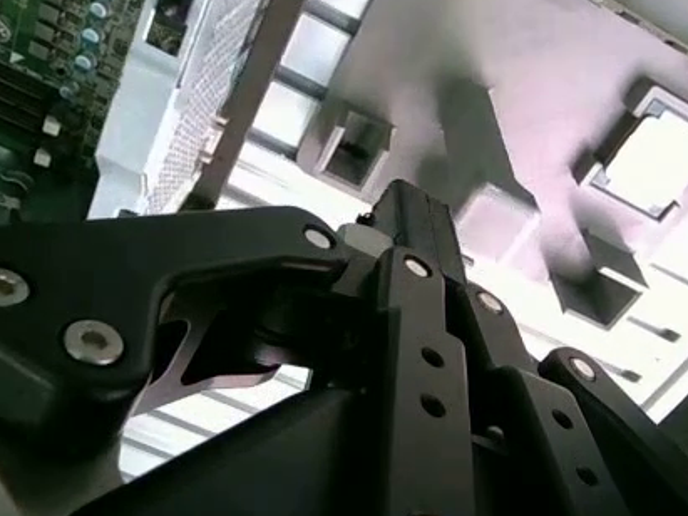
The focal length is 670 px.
The z-distance from the camera to the surface at (431, 51) is 34.4 cm.
The distance from the surface at (44, 4) to the surface at (441, 17) is 19.8 cm.
Compared with the surface at (454, 493), the surface at (638, 441) is farther from the lens by 3.5 cm.
Relative to the camera, the surface at (646, 404) sits at a depth of 46.0 cm.
The depth of the surface at (441, 17) is 33.6 cm.
In camera coordinates, the surface at (44, 84) has a depth of 35.5 cm.
